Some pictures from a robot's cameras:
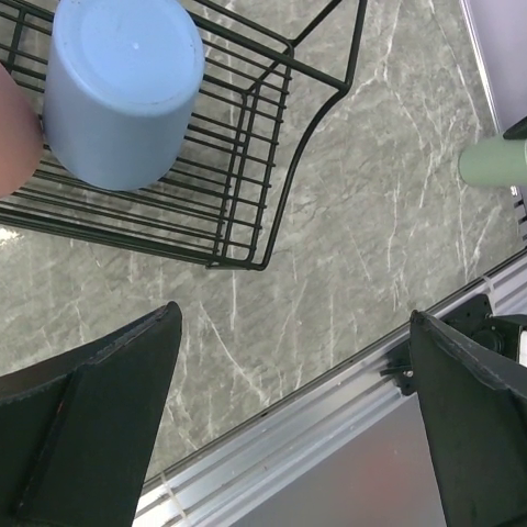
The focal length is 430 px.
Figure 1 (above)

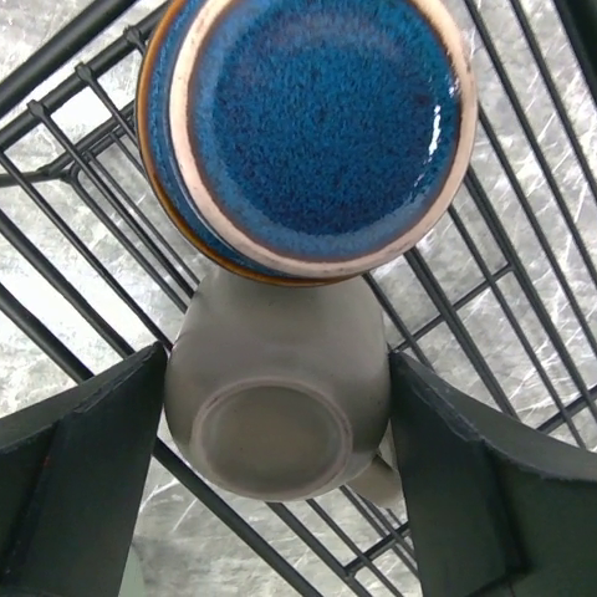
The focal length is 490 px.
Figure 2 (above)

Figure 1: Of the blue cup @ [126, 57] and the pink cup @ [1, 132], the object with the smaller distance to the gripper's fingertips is the blue cup.
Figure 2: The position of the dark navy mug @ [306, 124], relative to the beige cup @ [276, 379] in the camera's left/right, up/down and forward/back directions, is 0.6 cm to the right, 4.7 cm up and 3.0 cm back.
